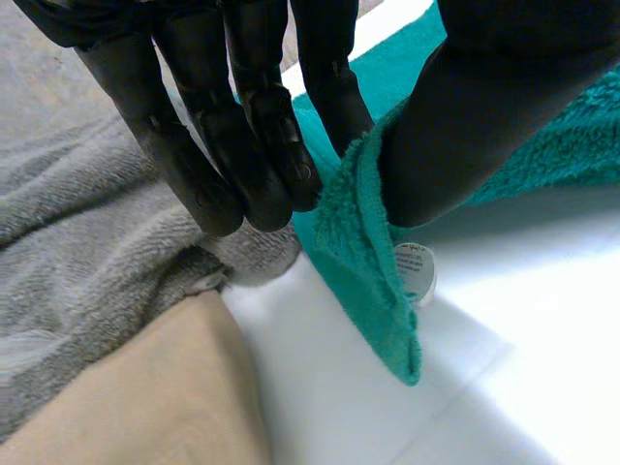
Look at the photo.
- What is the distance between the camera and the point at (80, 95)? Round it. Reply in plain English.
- Relative to the camera, the point at (80, 95) sits at a depth of 19 inches.
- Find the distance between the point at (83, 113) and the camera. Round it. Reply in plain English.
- The range from the camera to the point at (83, 113) is 19 inches.
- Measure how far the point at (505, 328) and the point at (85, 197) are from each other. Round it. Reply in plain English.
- As the crow flies, the point at (505, 328) to the point at (85, 197) is 10 inches.
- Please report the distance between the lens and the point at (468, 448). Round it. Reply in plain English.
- The point at (468, 448) sits 5 inches from the camera.
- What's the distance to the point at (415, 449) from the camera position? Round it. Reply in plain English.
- The camera's distance to the point at (415, 449) comes out to 5 inches.
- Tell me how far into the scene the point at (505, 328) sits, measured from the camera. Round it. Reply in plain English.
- Relative to the camera, the point at (505, 328) sits at a depth of 5 inches.
